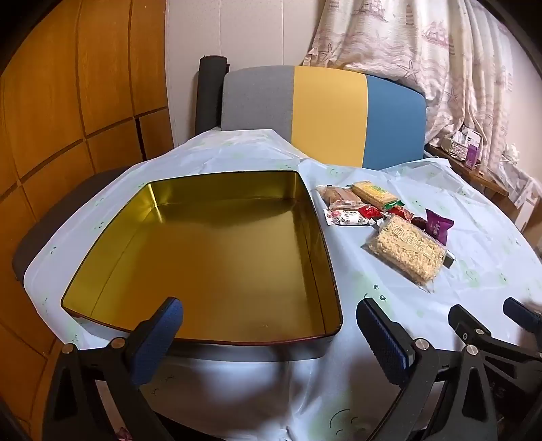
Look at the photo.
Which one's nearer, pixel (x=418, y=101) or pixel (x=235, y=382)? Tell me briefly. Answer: It's pixel (x=235, y=382).
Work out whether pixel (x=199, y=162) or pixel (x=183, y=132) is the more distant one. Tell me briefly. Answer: It's pixel (x=183, y=132).
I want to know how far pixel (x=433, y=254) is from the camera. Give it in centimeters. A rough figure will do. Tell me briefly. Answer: Looks like 22 centimetres.
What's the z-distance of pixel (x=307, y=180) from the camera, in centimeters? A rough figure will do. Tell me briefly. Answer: About 41 centimetres.
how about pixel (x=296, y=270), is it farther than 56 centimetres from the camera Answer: no
